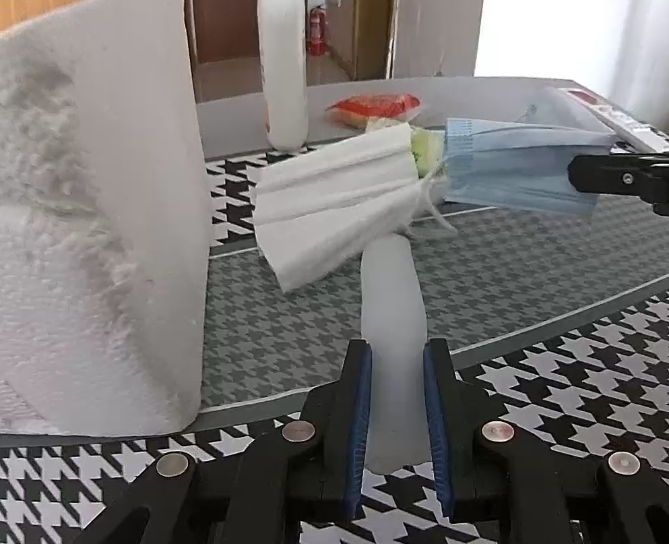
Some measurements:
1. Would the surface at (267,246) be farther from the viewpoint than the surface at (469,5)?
No
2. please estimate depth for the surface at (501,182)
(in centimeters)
19.7 cm
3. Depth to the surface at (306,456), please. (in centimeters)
7.9 cm
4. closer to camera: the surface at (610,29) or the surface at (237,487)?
The surface at (237,487)
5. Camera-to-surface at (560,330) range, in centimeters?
19.4 cm
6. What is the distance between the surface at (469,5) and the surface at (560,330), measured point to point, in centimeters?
138.6 cm
